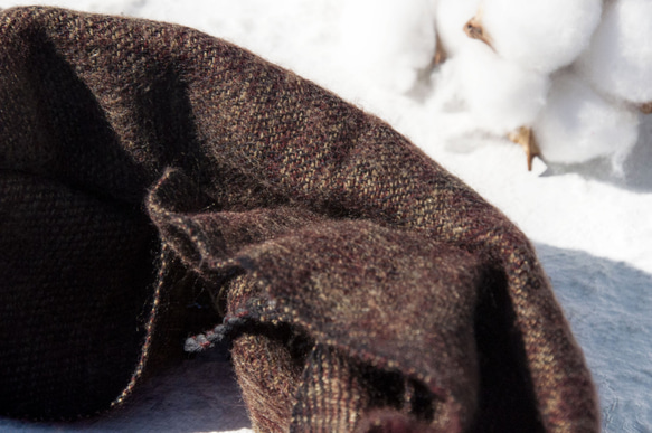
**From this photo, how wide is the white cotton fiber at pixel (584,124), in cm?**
For the white cotton fiber at pixel (584,124), the width is 3.5 cm.

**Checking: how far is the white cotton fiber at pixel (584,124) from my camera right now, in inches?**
The camera is separated from the white cotton fiber at pixel (584,124) by 14.1 in.

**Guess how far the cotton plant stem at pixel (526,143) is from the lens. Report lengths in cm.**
From the lens, the cotton plant stem at pixel (526,143) is about 36.5 cm away.

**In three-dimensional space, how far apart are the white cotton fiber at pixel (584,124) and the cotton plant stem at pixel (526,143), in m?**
Measured in 3D, the distance from the white cotton fiber at pixel (584,124) to the cotton plant stem at pixel (526,143) is 0.022 m.

